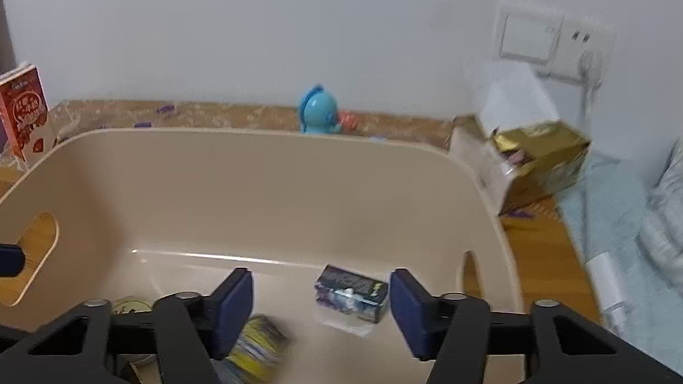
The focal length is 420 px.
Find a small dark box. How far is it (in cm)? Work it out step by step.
Pixel: (351, 292)
Endpoints: (345, 314), (357, 273)
Size in the image = sqrt((357 - 345)**2 + (314 - 273)**2) = 43 px
Real size ~ 3.1 cm
Depth = focal length * real size / size in the image = 420 * 3.1 / 43 = 30.3 cm
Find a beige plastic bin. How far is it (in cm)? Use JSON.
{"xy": [197, 168], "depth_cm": 29.4}
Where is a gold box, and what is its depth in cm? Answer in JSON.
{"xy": [539, 157], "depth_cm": 37.1}
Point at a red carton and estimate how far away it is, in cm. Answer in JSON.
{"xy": [23, 111], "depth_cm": 38.8}
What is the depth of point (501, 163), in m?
0.376
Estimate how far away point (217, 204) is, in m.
0.311
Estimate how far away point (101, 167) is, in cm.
29.4
